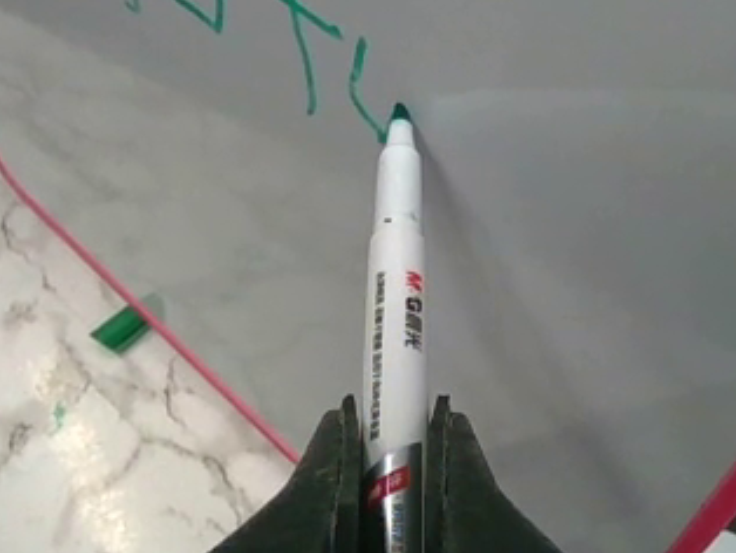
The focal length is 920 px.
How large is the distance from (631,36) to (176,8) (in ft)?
0.420

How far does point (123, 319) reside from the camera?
428 mm

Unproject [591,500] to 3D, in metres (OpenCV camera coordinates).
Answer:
(0.051, 0.051, 0.205)

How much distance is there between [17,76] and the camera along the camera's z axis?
33.8 cm

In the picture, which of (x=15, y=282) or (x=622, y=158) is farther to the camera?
(x=15, y=282)

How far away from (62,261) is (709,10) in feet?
1.280

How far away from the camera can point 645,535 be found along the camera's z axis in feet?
0.645

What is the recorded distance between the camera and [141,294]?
364 millimetres

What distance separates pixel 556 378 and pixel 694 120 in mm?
75

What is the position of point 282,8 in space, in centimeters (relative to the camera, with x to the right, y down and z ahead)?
(-1.7, -5.4, 19.1)

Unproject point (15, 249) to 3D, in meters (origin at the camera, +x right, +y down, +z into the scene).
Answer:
(-0.171, -0.013, 0.464)

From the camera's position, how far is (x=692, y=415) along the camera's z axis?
6.50 inches

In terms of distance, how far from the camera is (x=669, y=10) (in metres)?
0.123

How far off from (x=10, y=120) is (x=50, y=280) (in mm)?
105

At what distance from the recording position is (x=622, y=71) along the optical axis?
0.135 meters

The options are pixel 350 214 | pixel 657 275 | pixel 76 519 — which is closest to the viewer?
pixel 657 275

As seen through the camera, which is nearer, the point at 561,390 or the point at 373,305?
the point at 373,305

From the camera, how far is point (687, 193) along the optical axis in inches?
5.43

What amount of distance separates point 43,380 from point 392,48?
0.312 metres

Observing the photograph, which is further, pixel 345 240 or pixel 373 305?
pixel 345 240

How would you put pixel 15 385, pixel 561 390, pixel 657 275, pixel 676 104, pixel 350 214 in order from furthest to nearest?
pixel 15 385, pixel 350 214, pixel 561 390, pixel 657 275, pixel 676 104

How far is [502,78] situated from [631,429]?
75 mm

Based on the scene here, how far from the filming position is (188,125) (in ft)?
0.832
